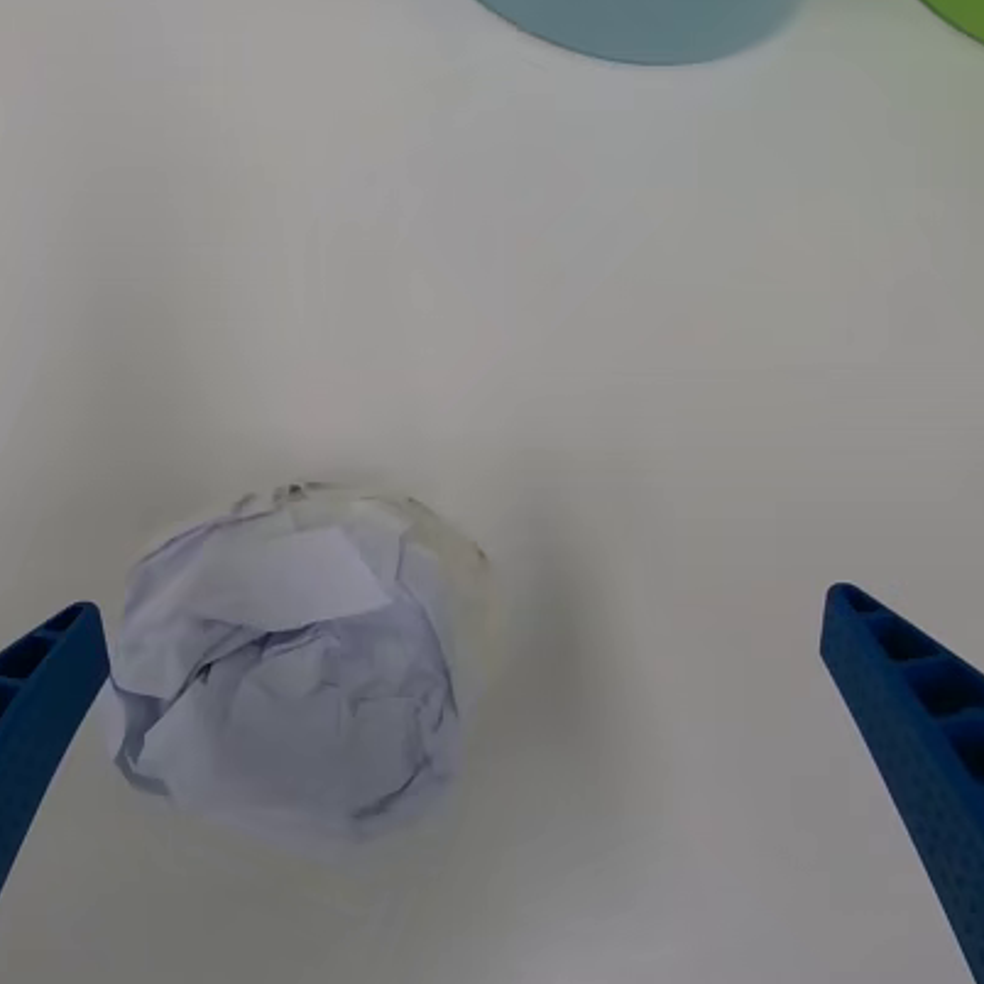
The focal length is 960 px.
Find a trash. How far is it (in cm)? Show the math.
Location: (294, 689)
Endpoints: (124, 605), (472, 704)
Size in the image = √((472 − 124)² + (704 − 605)²) = 362 px
Actual size ≈ 6.4 cm
Distance = focal length × actual size / size in the image = 960 × 6.4 / 362 = 17.0 cm
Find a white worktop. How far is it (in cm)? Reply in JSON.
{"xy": [625, 346], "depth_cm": 27.0}
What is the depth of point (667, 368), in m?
0.27
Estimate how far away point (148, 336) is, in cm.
25.1
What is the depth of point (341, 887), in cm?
19.5
